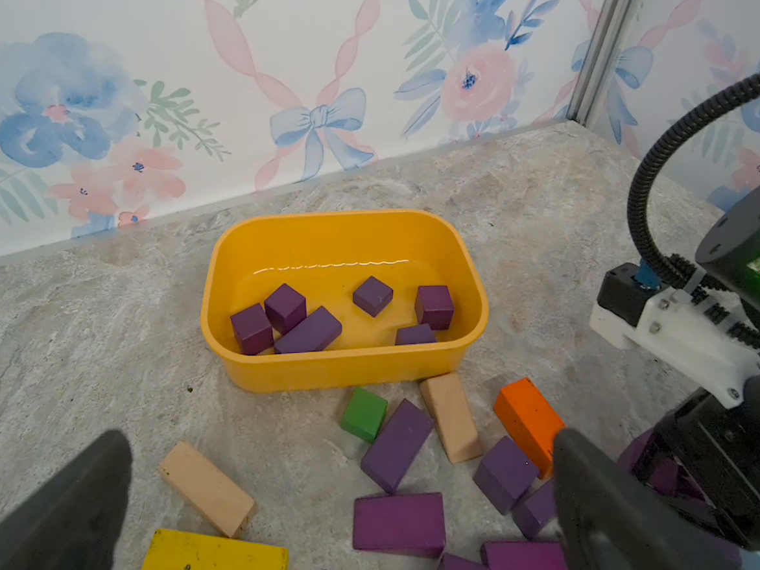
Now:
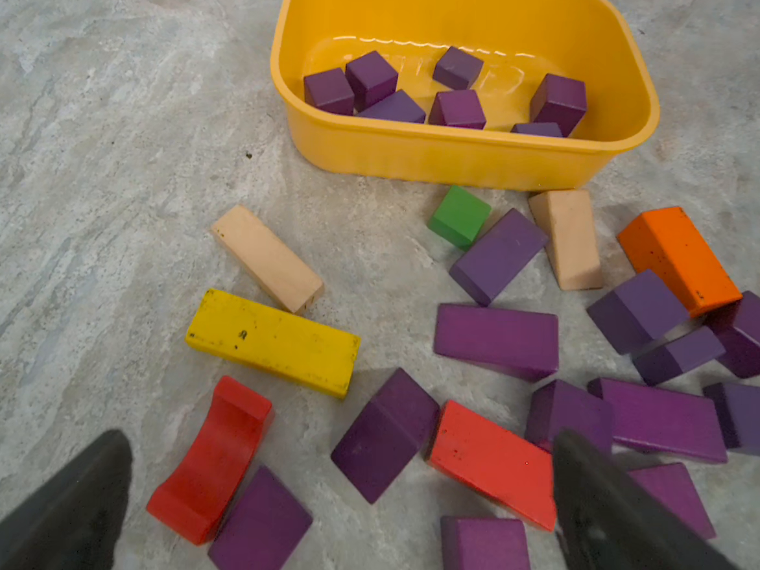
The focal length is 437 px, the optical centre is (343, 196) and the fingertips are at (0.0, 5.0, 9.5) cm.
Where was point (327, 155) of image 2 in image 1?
[252, 383]
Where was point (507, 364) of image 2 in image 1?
[410, 547]
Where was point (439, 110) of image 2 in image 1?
[339, 324]
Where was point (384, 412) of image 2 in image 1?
out of view
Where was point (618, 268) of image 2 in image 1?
[494, 434]
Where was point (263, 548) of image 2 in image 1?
out of view
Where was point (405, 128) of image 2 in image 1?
[308, 357]
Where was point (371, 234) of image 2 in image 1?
[295, 444]
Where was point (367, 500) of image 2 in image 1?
out of view
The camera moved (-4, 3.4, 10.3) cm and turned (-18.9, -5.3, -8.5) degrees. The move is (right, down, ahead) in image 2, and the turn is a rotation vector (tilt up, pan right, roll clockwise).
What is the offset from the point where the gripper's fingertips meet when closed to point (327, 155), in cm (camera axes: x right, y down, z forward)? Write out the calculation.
In image 1: (252, 383)
Lens distortion: small, but non-square pixels can throw off triangulation
Depth ~ 28.4 cm
Right of the camera ~ -1.0 cm
Down from the camera ~ -2.5 cm
Offset = (right, down, depth) - fingertips = (-1.0, -2.5, 28.4) - (0.0, 5.0, 9.5) = (-1.0, -7.5, 18.9) cm
If I closed now, would that point be between the fingertips? no
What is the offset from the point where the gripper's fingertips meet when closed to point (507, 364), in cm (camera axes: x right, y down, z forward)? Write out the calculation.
In image 1: (410, 547)
Lens distortion: small
With the camera's turn undone = (410, 547) rotated by (18.9, 5.3, 8.5) degrees = (402, 364)
Shift in x = 402 - 507 = -105 px
Pixels from centre = 402 - 343 = 59 px
Depth = (focal length * move right - pixels from centre * move ahead) / shift = (437 * (-4) - 59 * 10.3) / (-105) = (-1748 - 607.7) / (-105) = -2355.7 / (-105) = 22.4 cm
Right of the camera ~ 8.5 cm
Down from the camera ~ 8.1 cm
Offset = (right, down, depth) - fingertips = (8.5, 8.1, 22.4) - (0.0, 5.0, 9.5) = (8.5, 3.1, 12.9) cm
If I closed now, would that point be between the fingertips? no
